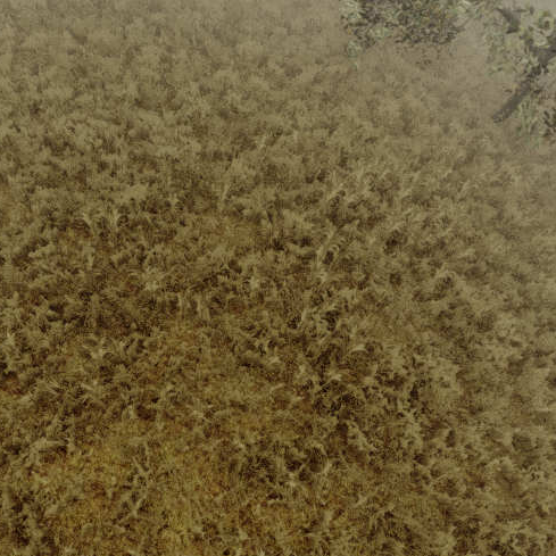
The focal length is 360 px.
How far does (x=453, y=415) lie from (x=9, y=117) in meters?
10.0

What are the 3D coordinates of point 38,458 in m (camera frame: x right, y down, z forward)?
(-2.76, 2.07, 4.05)

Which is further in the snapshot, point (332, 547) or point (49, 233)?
point (49, 233)

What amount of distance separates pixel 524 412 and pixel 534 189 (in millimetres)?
5753

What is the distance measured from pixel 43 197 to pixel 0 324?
2.35 meters

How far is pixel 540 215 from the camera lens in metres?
8.40

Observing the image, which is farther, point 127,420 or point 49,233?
point 49,233

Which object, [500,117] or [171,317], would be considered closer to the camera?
[171,317]

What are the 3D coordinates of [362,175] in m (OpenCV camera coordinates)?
(1.78, -2.21, 7.94)

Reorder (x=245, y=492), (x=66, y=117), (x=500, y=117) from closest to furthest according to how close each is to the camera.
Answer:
(x=245, y=492), (x=66, y=117), (x=500, y=117)

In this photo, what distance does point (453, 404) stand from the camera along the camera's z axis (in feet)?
19.2

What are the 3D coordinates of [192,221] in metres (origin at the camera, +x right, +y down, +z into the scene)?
(-1.65, -1.09, 6.84)

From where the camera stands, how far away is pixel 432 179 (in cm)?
829

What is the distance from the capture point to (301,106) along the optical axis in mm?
9223

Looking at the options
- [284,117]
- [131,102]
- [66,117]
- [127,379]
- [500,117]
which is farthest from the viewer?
[500,117]

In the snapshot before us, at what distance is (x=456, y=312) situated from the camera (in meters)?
6.48

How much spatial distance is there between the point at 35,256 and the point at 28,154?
2.34 metres

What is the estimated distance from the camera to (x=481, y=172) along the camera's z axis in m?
8.83

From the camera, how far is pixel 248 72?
33.0 ft

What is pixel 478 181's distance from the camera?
8.58m

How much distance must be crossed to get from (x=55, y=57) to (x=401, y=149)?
29.1ft

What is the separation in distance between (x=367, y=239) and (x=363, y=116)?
14.1 feet

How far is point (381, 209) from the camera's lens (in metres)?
7.96
